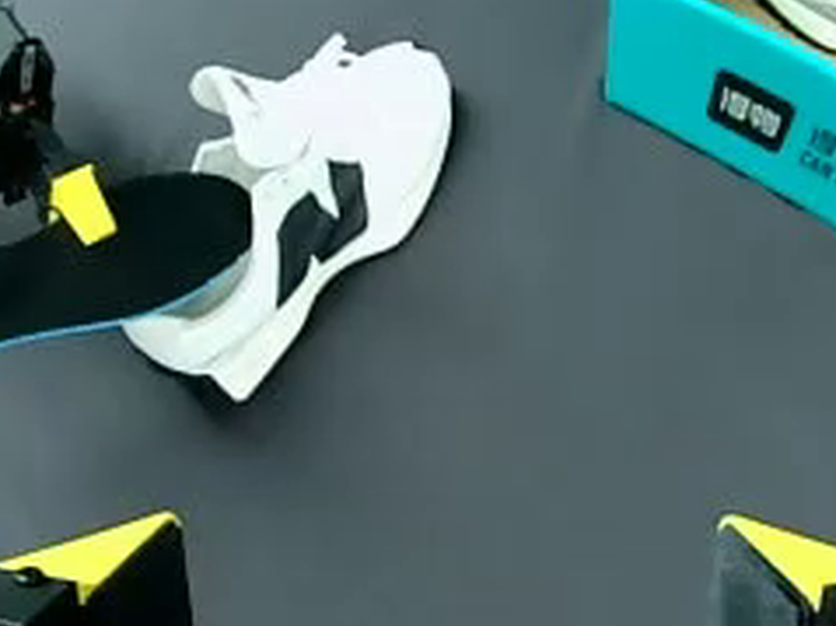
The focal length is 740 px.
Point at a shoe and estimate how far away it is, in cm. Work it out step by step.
Pixel: (334, 145)
Opposite edges: (239, 400), (341, 40)
Apparent size = √((341 - 239)² + (400 - 40)²) = 374 px
Physical size ≈ 25.7 cm
Depth = focal length · physical size / apparent size = 740 · 25.7 / 374 = 50.9 cm
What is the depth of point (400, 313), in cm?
49.5
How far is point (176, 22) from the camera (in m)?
0.647
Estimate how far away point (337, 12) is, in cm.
61.7
